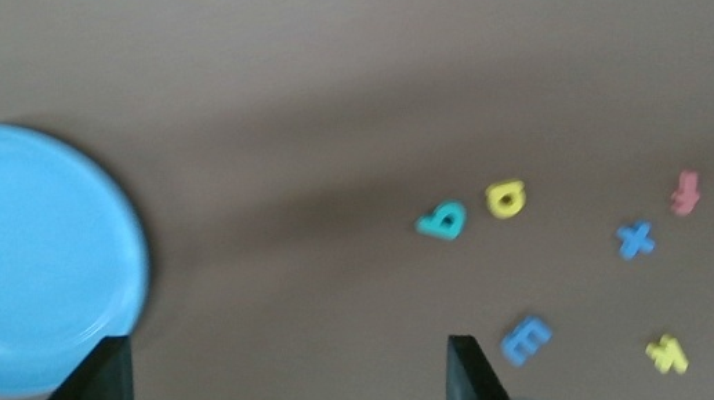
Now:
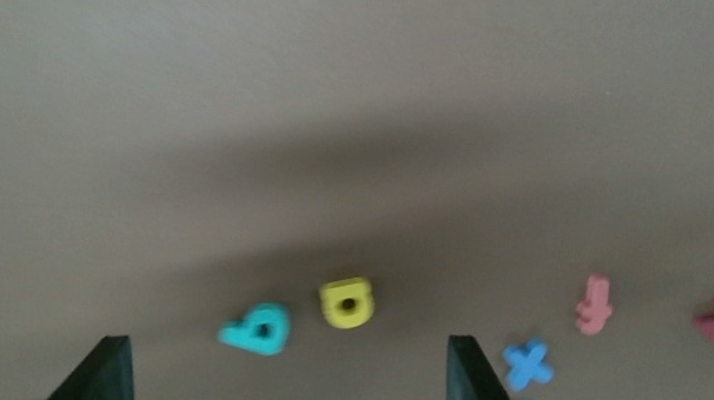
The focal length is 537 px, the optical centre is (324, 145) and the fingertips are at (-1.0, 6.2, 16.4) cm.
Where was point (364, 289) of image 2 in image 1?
[518, 186]
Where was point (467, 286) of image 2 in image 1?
[591, 182]
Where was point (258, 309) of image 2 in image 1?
[444, 205]
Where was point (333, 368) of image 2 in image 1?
[496, 247]
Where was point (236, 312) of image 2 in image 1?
[428, 208]
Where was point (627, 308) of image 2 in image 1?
[711, 194]
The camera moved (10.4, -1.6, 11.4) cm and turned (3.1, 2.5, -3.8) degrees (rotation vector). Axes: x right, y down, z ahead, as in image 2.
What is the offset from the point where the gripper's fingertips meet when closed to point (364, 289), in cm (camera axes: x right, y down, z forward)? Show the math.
Match in image 1: (518, 186)
Lens distortion: small
With the camera's turn undone = (518, 186) rotated by (-3.1, -2.5, 3.8) degrees = (489, 226)
Parallax in x = 489 − 364 = 125 px
Pixels from centre = 489 − 324 = 165 px
Depth = (focal length × move right − pixels from centre × move ahead) / parallax = (537 × 10.4 − 165 × 11.4) / 125 = (5584.8 − 1881) / 125 = 3703.8 / 125 = 29.6 cm
Right of the camera = (x − centre x) × depth / focal length = (364 − 324) × 29.6 / 537 = 2.2 cm
Down from the camera = (y − centre y) × depth / focal length = (289 − 145) × 29.6 / 537 = 7.9 cm
From the fingertips = (right, down, depth) − fingertips = (2.2, 7.9, 29.6) − (-1.0, 6.2, 16.4) = (3.2, 1.7, 13.2) cm
Would the fingertips close on that exact spot? no
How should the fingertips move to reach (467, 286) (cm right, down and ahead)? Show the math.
Match in image 1: (591, 182)
Lens distortion: small
With the camera's turn undone = (591, 182) rotated by (-3.1, -2.5, 3.8) degrees = (560, 227)
Parallax in x = 560 − 467 = 93 px
Pixels from centre = 560 − 324 = 236 px
Depth = (focal length × move right − pixels from centre × move ahead) / parallax = (537 × 10.4 − 236 × 11.4) / 93 = (5584.8 − 2690.4) / 93 = 2894.4 / 93 = 31.1 cm
Right of the camera = (x − centre x) × depth / focal length = (467 − 324) × 31.1 / 537 = 8.3 cm
Down from the camera = (y − centre y) × depth / focal length = (286 − 145) × 31.1 / 537 = 8.2 cm
From the fingertips = (right, down, depth) − fingertips = (8.3, 8.2, 31.1) − (-1.0, 6.2, 16.4) = (9.3, 2.0, 14.7) cm
Would the fingertips close on that exact spot? no
